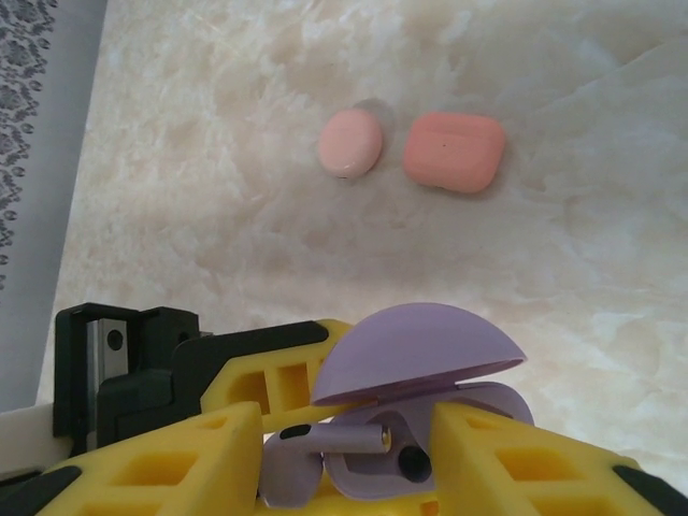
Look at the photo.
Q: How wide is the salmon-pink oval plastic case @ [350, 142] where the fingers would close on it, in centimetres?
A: I'd estimate 4.8cm.
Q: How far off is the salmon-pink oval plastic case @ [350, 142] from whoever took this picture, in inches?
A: Somewhere near 11.4in.
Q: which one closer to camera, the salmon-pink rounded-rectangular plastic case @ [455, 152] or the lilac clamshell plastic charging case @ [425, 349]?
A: The lilac clamshell plastic charging case sits closer.
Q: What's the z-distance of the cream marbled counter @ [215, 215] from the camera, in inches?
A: Around 15.3in.
